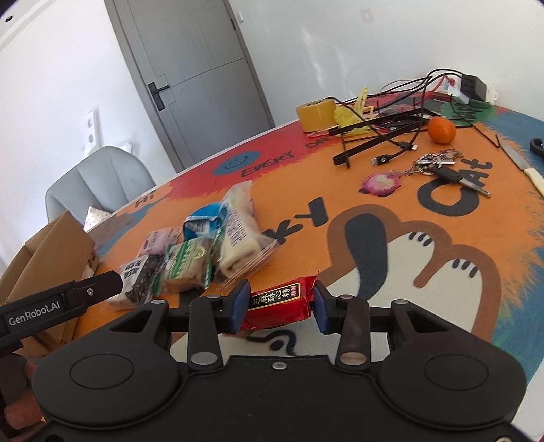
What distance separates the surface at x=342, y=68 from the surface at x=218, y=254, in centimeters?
Looks like 93.8 cm.

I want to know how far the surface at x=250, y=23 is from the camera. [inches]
About 50.5 in.

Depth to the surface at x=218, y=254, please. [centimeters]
Close to 20.4 cm.

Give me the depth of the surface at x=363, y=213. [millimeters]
I'd say 229 mm.

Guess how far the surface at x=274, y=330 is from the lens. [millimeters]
About 161 mm from the camera.

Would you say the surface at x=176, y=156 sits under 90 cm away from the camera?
No

